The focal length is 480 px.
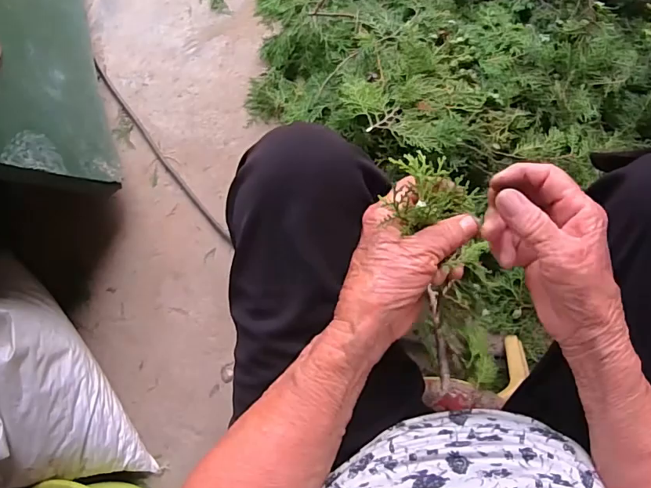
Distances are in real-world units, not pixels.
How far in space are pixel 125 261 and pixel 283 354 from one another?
65.0cm

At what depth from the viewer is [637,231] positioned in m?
0.30

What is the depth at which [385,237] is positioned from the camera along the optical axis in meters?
0.32

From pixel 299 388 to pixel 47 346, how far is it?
0.61 meters

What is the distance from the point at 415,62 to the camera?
619 mm

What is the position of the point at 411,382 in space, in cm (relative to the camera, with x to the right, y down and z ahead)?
(7.6, 12.3, 41.4)

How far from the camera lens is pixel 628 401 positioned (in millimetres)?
256

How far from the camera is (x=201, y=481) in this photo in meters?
0.30

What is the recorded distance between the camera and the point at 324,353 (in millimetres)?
309

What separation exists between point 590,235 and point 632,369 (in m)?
0.09

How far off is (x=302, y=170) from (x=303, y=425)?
17.0cm

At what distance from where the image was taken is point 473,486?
0.26 meters

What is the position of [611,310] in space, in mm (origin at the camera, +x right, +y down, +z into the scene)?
(177, 40, 259)

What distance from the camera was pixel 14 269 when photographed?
31.69 inches

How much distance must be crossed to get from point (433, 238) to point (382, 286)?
0.163 ft

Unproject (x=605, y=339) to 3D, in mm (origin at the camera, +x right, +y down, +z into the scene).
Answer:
(174, 58, 261)

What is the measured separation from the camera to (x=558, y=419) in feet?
1.13
